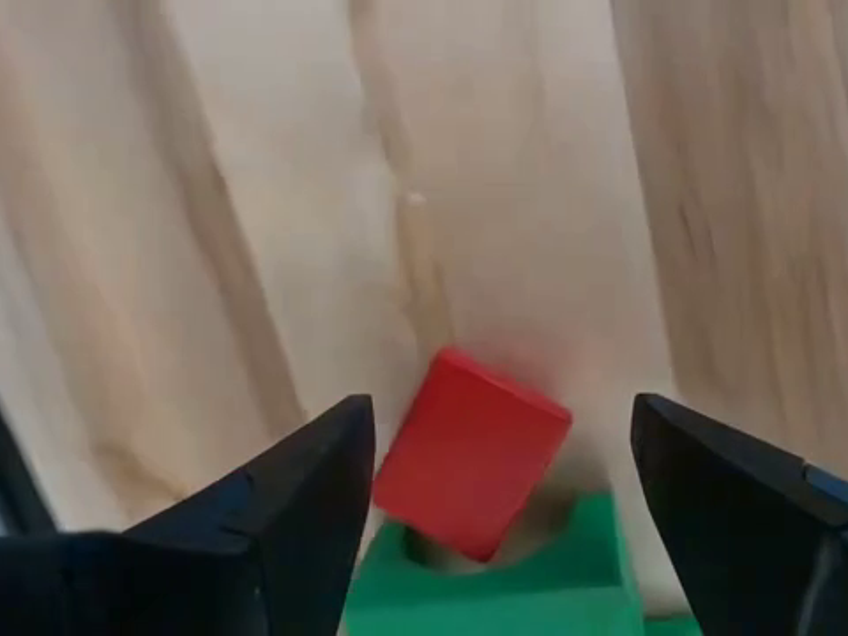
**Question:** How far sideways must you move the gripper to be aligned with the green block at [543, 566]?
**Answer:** 8 mm right

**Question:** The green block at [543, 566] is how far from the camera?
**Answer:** 124 mm

